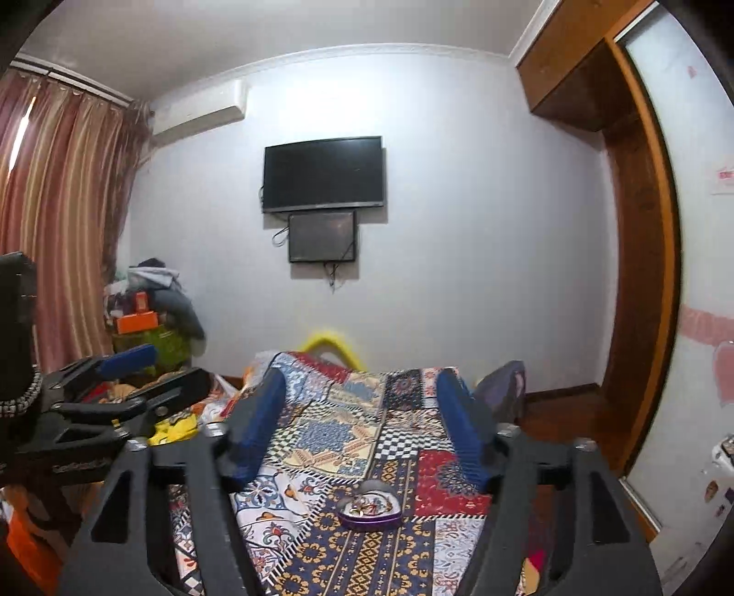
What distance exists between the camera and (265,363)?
0.925 m

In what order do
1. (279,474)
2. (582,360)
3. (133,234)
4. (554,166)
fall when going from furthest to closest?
(133,234)
(582,360)
(554,166)
(279,474)

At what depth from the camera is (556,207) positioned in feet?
4.781

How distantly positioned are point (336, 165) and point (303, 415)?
1.348 metres

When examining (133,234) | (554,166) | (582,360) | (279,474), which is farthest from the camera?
(133,234)

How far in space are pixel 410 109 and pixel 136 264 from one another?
2.351 meters

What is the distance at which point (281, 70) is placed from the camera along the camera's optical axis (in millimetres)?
1482

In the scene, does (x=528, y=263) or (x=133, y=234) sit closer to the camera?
(x=528, y=263)

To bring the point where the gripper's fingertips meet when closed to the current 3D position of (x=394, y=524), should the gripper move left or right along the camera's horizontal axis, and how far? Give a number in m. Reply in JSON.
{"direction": "right", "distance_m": 0.052}

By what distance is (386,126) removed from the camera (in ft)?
4.918

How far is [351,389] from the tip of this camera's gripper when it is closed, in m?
0.861

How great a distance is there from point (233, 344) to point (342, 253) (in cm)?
96.9

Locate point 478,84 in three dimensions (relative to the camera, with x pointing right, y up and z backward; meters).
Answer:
(0.826, 1.502, -1.379)

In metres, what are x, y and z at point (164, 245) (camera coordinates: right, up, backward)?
(-1.456, 0.433, -1.746)

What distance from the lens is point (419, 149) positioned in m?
1.503

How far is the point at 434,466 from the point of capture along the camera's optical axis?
1.498ft

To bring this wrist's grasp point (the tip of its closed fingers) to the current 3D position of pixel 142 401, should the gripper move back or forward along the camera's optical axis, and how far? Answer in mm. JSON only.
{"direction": "back", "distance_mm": 31}

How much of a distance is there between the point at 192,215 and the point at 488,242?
6.473 ft

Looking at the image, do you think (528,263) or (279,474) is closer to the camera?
(279,474)

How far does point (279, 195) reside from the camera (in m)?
1.553

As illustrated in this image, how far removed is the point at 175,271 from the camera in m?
1.644

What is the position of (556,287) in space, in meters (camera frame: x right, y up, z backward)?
(1.306, 0.107, -1.534)

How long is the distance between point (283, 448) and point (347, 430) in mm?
151

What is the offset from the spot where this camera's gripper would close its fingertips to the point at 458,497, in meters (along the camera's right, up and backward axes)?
(0.165, -0.281, -0.234)

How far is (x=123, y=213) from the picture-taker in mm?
1673

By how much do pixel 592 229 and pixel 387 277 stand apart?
154.7 centimetres

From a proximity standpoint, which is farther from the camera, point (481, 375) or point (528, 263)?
point (481, 375)
